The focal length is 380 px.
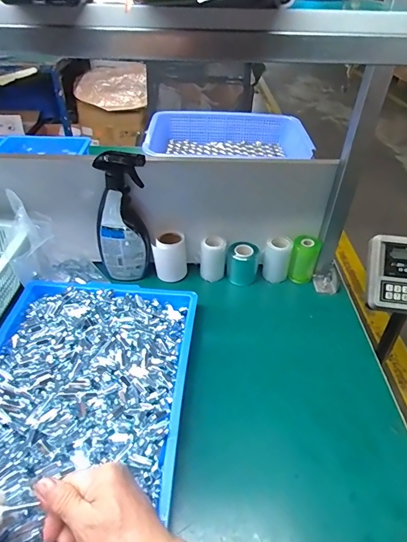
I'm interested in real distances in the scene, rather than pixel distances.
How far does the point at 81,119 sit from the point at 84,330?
2313 millimetres

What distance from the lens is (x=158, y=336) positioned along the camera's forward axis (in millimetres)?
592

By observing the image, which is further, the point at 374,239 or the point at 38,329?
the point at 374,239

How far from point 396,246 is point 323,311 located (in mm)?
347

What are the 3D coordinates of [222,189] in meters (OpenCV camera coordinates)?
(0.035, -0.151, 0.691)

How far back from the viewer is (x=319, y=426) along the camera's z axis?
0.539 meters

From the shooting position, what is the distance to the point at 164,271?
72.0cm

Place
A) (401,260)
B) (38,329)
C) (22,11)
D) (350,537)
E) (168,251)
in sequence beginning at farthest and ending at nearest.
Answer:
(401,260), (168,251), (38,329), (350,537), (22,11)

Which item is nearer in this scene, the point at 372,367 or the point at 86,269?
the point at 372,367

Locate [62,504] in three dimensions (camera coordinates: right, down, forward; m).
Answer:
(-0.127, 0.210, 0.351)

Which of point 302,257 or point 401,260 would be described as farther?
point 401,260

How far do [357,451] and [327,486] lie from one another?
0.209ft

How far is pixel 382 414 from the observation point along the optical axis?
0.533 metres

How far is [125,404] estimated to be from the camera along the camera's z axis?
0.502 meters

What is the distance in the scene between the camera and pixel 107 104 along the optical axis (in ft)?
7.594

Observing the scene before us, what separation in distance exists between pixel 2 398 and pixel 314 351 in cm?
47.0

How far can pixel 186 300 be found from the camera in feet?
2.110

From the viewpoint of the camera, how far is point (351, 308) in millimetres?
683

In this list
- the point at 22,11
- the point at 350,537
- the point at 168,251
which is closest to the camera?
the point at 22,11

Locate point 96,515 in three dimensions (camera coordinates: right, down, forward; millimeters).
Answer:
(-93, 213, 340)

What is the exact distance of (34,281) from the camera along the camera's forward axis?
0.649 metres

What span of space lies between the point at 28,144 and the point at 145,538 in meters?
1.072

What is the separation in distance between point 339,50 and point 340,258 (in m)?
1.639
